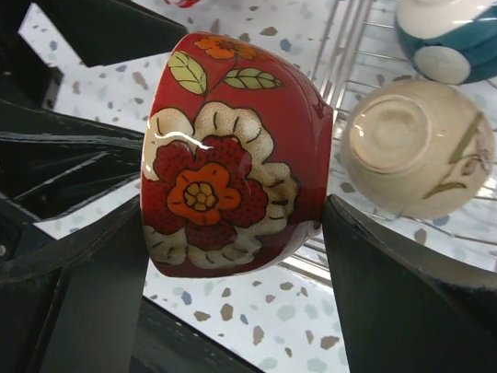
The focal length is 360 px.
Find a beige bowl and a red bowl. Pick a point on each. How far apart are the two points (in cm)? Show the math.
Beige bowl: at (419, 143), depth ≈ 24.7 cm
Red bowl: at (238, 138), depth ≈ 12.3 cm
Difference across the image ≈ 12.3 cm
Depth difference = 24.7 − 12.3 = 12.4 cm
Straight-line distance = √(difference across the image² + depth difference²) = √(12.3² + 12.4²) = 17.5 cm
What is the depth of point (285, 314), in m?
0.379
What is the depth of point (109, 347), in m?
0.099
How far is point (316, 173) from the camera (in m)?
0.135
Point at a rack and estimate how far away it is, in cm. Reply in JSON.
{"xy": [484, 235], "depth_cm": 33.4}
